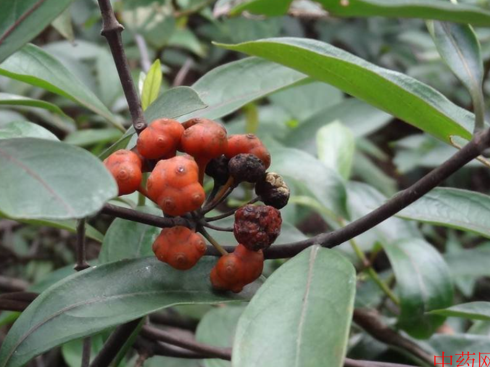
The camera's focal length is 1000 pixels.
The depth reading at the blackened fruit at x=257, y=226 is twenty-two centimetres.
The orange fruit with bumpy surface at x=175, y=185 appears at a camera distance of twenty-two centimetres.
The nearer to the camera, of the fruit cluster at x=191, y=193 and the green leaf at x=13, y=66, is the fruit cluster.
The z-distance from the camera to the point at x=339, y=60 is twenty-three centimetres.
